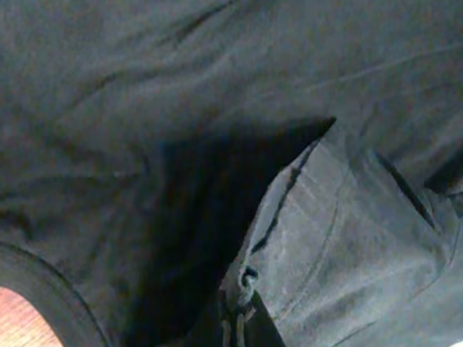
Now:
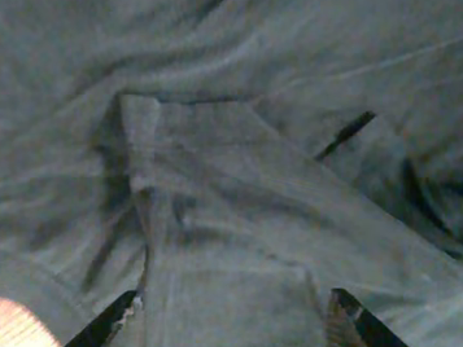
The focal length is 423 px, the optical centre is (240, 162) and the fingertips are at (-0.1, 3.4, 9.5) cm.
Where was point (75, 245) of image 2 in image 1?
[71, 239]
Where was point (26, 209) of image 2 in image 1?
[26, 205]
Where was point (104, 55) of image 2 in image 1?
[98, 70]
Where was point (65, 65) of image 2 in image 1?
[64, 79]
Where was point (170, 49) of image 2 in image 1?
[154, 66]
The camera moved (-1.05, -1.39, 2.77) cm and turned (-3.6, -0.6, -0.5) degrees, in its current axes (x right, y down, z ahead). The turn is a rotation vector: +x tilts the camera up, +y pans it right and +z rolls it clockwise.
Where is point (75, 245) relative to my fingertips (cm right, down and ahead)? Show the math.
Same point in image 1: (71, 239)
Lens distortion: small
Corrected for the turn = (71, 239) rotated by (3.6, 0.6, 0.5) degrees = (77, 210)
Disparity in y = 210 - 245 = -35 px
Pixels from centre = 210 - 162 = 48 px
Depth = (focal length * move down - pixels from centre * move ahead) / disparity = (423 * (-1.39) - 48 * 2.77) / (-35) = (-587.97 - 132.96) / (-35) = -720.93 / (-35) = 20.6 cm
Right of the camera = (x - centre x) * depth / focal length = (75 - 240) * 20.6 / 423 = -8.0 cm
Down from the camera = (y - centre y) * depth / focal length = (245 - 162) * 20.6 / 423 = 4.0 cm
From the fingertips = (right, down, depth) - fingertips = (-8.0, 4.0, 20.6) - (-0.1, 3.4, 9.5) = (-7.9, 0.6, 11.1) cm
Between the fingers? no
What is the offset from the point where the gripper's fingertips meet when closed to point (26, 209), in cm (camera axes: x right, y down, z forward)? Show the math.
Same point in image 1: (26, 205)
Lens distortion: small
Corrected for the turn = (26, 205) rotated by (3.6, 0.6, 0.5) degrees = (32, 176)
Disparity in y = 176 - 209 = -33 px
Pixels from centre = 176 - 162 = 14 px
Depth = (focal length * move down - pixels from centre * move ahead) / disparity = (423 * (-1.39) - 14 * 2.77) / (-33) = (-587.97 - 38.78) / (-33) = -626.75 / (-33) = 19.0 cm
Right of the camera = (x - centre x) * depth / focal length = (26 - 240) * 19.0 / 423 = -9.6 cm
Down from the camera = (y - centre y) * depth / focal length = (209 - 162) * 19.0 / 423 = 2.1 cm
From the fingertips = (right, down, depth) - fingertips = (-9.6, 2.1, 19.0) - (-0.1, 3.4, 9.5) = (-9.5, -1.3, 9.5) cm
Between the fingers? no
